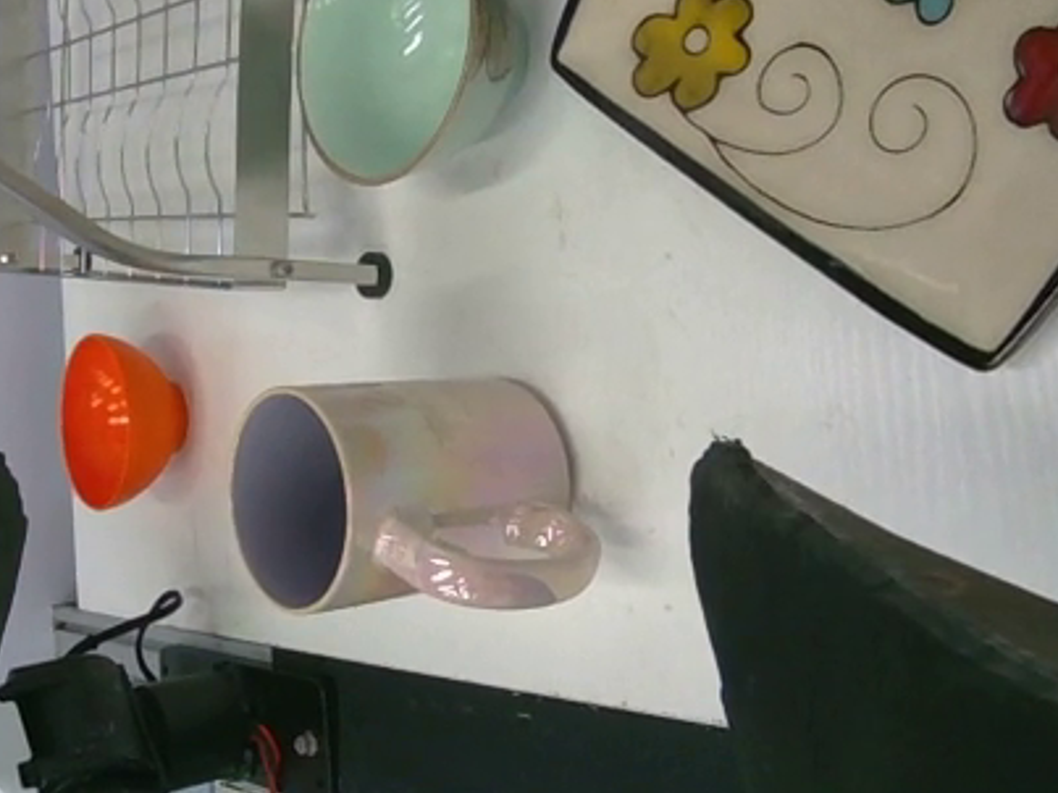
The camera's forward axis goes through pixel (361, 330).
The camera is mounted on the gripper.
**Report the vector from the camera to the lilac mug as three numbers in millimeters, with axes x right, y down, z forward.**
(15, 53, 409)

